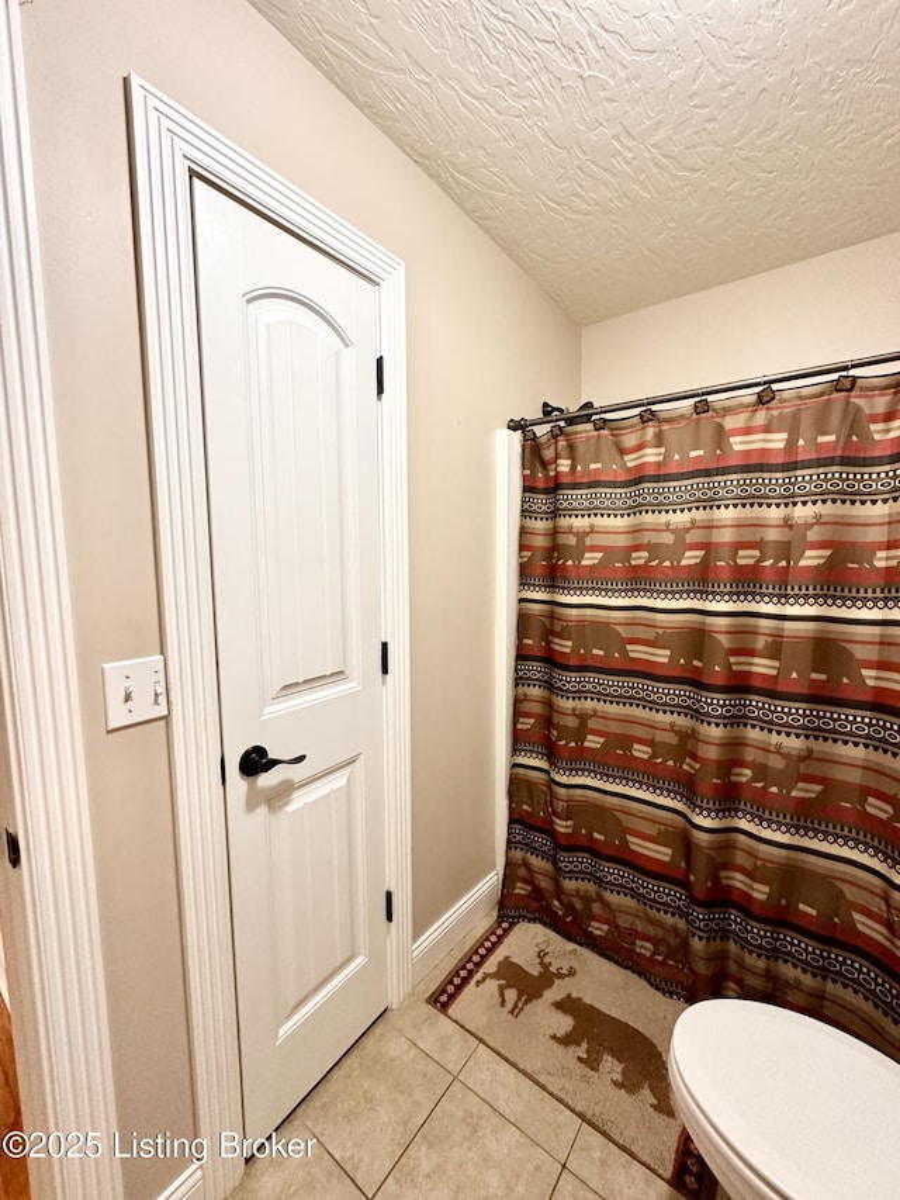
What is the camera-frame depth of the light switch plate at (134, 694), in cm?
82.2
